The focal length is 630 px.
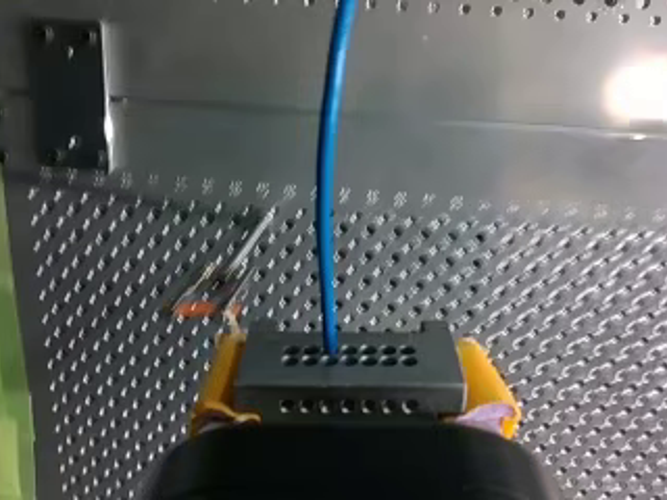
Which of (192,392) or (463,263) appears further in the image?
(192,392)

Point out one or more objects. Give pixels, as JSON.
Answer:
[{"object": "blue cable", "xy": [328, 188]}, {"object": "dark grey connector", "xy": [351, 361]}]

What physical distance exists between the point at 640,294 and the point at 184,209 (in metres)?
0.34

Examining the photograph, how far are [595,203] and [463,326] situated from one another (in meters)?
0.13

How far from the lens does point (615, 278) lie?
45.6 cm

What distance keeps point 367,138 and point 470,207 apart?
0.09 metres

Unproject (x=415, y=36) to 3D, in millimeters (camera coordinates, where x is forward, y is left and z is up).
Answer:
(415, -54, 140)

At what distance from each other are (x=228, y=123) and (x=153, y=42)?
2.81 inches

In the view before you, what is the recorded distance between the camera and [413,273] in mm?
466

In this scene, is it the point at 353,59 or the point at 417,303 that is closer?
the point at 353,59

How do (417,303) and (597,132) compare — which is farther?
(417,303)

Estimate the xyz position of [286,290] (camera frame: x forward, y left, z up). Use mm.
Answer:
(478, 36, -31)

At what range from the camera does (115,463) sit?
21.27 inches

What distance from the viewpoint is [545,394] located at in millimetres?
488

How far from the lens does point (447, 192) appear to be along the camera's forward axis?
0.45 m

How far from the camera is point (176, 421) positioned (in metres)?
0.52

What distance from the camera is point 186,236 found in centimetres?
47.1

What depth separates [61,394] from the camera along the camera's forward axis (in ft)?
1.71
